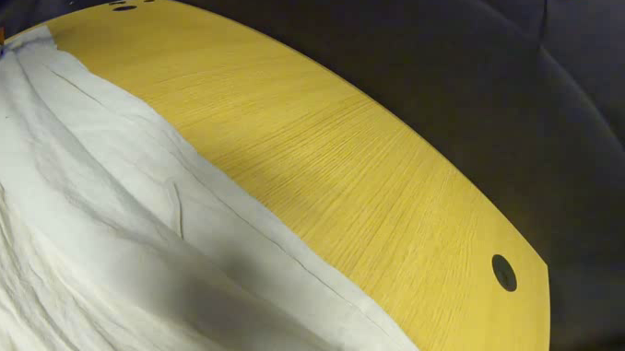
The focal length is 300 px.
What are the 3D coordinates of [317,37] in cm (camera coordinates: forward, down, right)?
(39.9, -23.8, 0.4)

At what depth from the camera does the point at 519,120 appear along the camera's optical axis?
29.3cm

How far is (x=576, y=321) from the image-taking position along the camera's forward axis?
0.30 meters

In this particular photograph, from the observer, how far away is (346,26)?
0.36 meters

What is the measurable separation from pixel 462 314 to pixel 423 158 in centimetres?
22.3

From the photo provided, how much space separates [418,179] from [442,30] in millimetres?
209

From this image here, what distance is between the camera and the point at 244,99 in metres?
0.28

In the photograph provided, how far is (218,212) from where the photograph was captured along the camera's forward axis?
0.17 metres

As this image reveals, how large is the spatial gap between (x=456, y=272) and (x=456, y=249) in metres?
0.03

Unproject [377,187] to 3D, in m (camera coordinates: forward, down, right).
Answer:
(0.264, 0.011, 0.059)

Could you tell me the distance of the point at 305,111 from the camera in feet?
1.02

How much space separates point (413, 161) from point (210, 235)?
256 mm

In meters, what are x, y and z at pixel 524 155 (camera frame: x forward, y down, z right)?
(0.311, -0.047, 0.268)

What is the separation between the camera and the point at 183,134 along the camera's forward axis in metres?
0.21

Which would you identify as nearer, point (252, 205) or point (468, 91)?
point (252, 205)

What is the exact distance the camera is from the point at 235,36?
15.96 inches

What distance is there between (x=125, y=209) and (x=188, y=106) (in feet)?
0.43

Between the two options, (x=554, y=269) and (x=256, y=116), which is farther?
(x=554, y=269)

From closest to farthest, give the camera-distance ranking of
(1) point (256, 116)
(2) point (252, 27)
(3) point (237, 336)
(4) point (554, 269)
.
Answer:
1. (3) point (237, 336)
2. (1) point (256, 116)
3. (4) point (554, 269)
4. (2) point (252, 27)

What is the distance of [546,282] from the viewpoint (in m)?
0.31

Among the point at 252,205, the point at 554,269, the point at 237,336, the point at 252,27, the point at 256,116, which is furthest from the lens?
the point at 252,27

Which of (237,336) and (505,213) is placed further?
(505,213)
